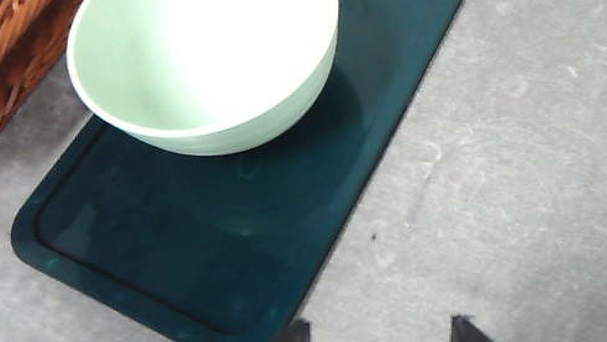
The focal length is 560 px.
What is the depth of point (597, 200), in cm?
28.0
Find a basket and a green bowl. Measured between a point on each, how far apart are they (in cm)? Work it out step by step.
Basket: pixel (40, 17), depth ≈ 31.6 cm
Green bowl: pixel (204, 40), depth ≈ 32.3 cm
Gap in the image plane ≈ 9.1 cm
Depth gap = 32.3 - 31.6 = 0.7 cm
Total distance = sqrt(gap in the image plane^2 + depth gap^2) = sqrt(9.1^2 + 0.7^2) = 9.1 cm
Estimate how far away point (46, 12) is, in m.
0.32
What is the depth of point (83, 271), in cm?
28.3
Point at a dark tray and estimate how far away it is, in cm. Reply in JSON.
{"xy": [204, 247], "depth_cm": 28.6}
